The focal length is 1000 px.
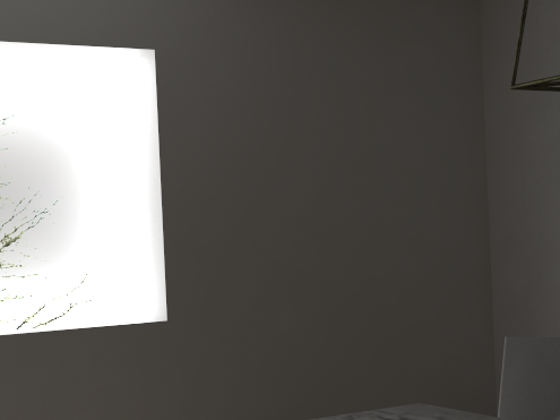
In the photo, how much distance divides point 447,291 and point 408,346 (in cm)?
39

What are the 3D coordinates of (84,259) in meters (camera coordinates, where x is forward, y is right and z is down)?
(4.85, -0.96, 0.24)

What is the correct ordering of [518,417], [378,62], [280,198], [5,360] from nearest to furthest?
[518,417]
[5,360]
[280,198]
[378,62]

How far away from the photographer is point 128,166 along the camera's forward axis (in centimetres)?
500

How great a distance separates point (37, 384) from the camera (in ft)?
14.0

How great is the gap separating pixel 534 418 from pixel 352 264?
2.41 meters

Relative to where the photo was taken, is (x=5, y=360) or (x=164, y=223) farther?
(x=164, y=223)

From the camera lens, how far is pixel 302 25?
5.10m

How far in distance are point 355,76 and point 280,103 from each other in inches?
19.3

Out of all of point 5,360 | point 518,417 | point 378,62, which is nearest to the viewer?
point 518,417

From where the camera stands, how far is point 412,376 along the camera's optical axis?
536 cm

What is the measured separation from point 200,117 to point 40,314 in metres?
1.21

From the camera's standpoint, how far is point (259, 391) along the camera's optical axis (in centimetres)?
486

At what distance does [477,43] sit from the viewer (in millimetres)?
5706

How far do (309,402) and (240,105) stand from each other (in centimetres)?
151

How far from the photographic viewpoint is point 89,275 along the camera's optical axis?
4.86m

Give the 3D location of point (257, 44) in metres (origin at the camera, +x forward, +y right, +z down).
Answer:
(4.95, -0.11, -0.81)

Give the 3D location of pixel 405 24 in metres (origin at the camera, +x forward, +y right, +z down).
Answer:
(5.44, 0.66, -0.99)

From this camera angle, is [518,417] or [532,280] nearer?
[518,417]

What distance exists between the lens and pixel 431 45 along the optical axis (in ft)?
18.1

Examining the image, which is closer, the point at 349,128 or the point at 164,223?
the point at 164,223

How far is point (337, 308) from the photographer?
5127mm

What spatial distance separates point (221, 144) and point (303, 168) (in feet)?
1.57
